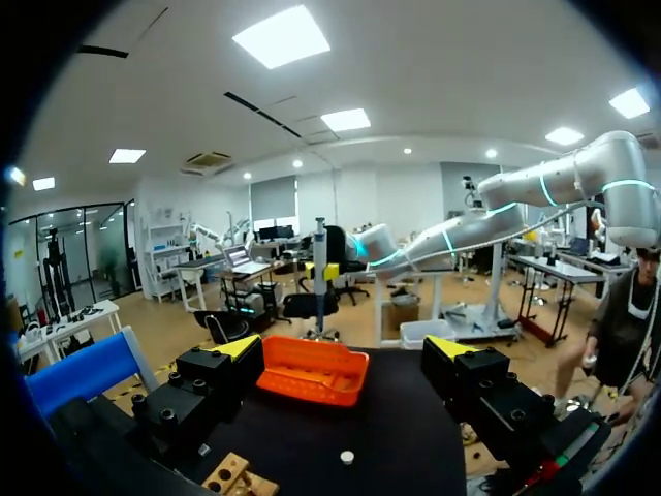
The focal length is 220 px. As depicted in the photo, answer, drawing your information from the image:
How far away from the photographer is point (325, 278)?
40.3 centimetres

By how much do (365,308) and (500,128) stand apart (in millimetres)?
3558

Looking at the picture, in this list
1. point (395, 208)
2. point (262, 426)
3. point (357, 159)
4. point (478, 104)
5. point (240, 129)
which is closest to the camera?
point (262, 426)

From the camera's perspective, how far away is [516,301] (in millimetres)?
2423

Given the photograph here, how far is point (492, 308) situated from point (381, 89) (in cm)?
267.1

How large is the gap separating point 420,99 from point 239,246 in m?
2.783

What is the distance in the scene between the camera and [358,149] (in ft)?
12.637

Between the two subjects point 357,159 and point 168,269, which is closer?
point 168,269

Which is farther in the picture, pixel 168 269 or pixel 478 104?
pixel 168 269

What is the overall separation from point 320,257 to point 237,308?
1987mm

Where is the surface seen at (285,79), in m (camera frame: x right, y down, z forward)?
(-0.544, -1.752, 1.560)

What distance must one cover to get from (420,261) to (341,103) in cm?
253.2

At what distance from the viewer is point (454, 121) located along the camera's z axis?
8.149ft

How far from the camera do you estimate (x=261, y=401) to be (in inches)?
16.49

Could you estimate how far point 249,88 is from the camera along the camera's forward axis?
5.168ft

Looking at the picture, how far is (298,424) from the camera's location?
0.359 m

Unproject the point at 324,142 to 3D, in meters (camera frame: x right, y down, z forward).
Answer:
(-0.291, -2.069, 3.517)

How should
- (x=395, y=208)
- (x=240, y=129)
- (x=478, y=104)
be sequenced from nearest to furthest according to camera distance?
1. (x=478, y=104)
2. (x=240, y=129)
3. (x=395, y=208)

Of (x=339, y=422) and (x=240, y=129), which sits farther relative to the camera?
(x=240, y=129)

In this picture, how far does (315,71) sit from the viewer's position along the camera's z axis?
1505 millimetres

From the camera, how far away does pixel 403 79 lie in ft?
5.343

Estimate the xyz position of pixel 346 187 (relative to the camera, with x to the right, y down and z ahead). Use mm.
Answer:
(128, -1696, 5087)

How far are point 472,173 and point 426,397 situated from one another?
5552mm
